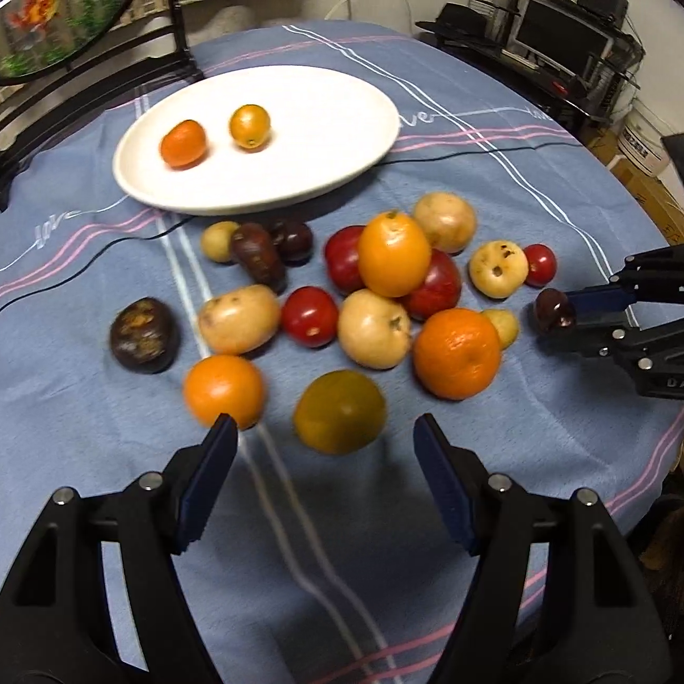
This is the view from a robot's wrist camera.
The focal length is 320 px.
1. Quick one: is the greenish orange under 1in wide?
no
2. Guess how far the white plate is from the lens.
10.0in
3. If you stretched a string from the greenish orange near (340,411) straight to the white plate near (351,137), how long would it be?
9.5in
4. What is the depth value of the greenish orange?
5.3in
